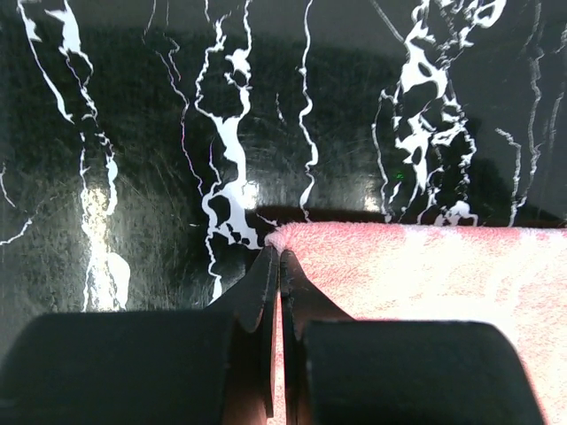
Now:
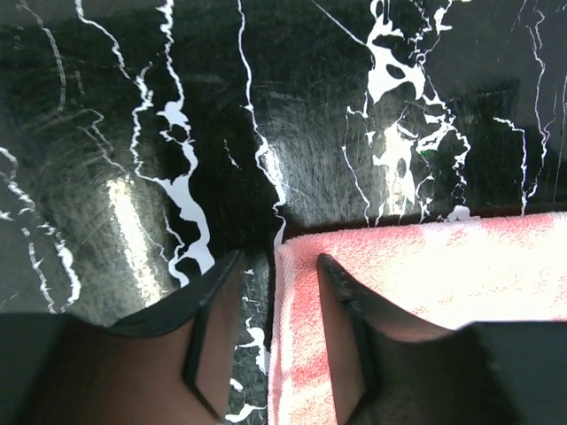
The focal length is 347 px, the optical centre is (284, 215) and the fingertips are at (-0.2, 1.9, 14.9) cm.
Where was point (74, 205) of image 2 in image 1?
[132, 123]
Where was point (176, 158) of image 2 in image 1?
[233, 100]
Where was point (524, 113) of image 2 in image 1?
[521, 131]
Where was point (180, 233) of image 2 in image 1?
[220, 170]
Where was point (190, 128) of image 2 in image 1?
[250, 76]
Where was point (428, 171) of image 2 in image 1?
[439, 163]
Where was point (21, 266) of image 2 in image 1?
[72, 169]
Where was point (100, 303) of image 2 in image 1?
[130, 223]
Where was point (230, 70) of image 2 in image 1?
[294, 35]
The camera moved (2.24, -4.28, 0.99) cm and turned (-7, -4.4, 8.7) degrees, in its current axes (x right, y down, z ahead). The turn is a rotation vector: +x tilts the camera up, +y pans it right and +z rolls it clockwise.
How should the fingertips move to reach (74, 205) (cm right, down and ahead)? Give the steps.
Match in image 1: (132, 123)
Lens distortion: small
Corrected for the turn = (132, 123) rotated by (7, 4.4, -8.7) degrees = (143, 102)
Parallax in y = 102 - 205 = -103 px
Pixels from centre = 102 - 215 = -113 px
Depth = (focal length * move down - pixels from centre * move ahead) / parallax = (347 * (-4.28) - (-113) * 0.99) / (-103) = (-1485.16 - (-111.87)) / (-103) = -1373.29 / (-103) = 13.3 cm
Right of the camera = (x - centre x) * depth / focal length = (74 - 284) * 13.3 / 347 = -8.0 cm
Down from the camera = (y - centre y) * depth / focal length = (205 - 215) * 13.3 / 347 = -0.4 cm
From the fingertips = (right, down, depth) - fingertips = (-8.0, -0.4, 13.3) - (-0.2, 1.9, 14.9) = (-7.8, -2.3, -1.6) cm
Is that point where the fingertips would close? no
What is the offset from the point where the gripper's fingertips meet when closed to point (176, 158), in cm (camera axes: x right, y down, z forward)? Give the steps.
Match in image 1: (233, 100)
Lens distortion: small
Corrected for the turn = (233, 100) rotated by (7, 4.4, -8.7) degrees = (237, 60)
Parallax in y = 60 - 158 = -98 px
Pixels from centre = 60 - 215 = -155 px
Depth = (focal length * move down - pixels from centre * move ahead) / parallax = (347 * (-4.28) - (-155) * 0.99) / (-98) = (-1485.16 - (-153.45)) / (-98) = -1331.71 / (-98) = 13.6 cm
Right of the camera = (x - centre x) * depth / focal length = (176 - 284) * 13.6 / 347 = -4.2 cm
Down from the camera = (y - centre y) * depth / focal length = (158 - 215) * 13.6 / 347 = -2.2 cm
From the fingertips = (right, down, depth) - fingertips = (-4.2, -2.2, 13.6) - (-0.2, 1.9, 14.9) = (-4.0, -4.1, -1.3) cm
Is that point where the fingertips would close? no
